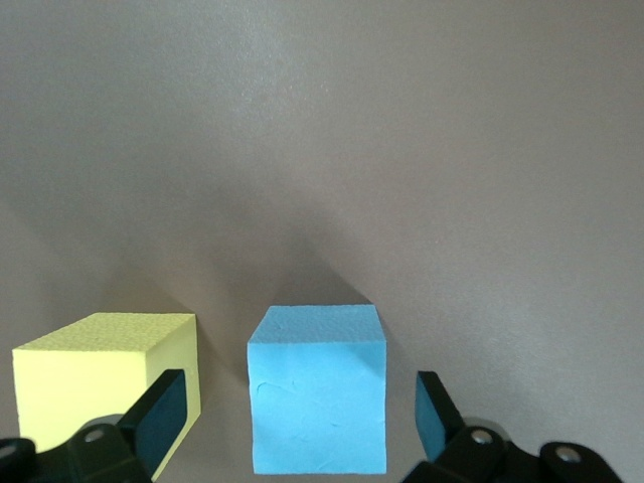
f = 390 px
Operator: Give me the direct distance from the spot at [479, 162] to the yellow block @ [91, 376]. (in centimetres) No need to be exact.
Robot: Roughly 22 cm
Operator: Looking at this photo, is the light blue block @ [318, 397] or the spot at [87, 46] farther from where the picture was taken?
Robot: The spot at [87, 46]
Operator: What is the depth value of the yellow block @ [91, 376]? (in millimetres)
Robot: Roughly 168 mm
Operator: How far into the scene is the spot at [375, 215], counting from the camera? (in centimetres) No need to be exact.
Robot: Roughly 22 cm
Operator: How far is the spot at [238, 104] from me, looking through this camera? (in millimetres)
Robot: Roughly 212 mm
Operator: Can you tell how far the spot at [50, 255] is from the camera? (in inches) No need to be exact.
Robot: Roughly 9 in
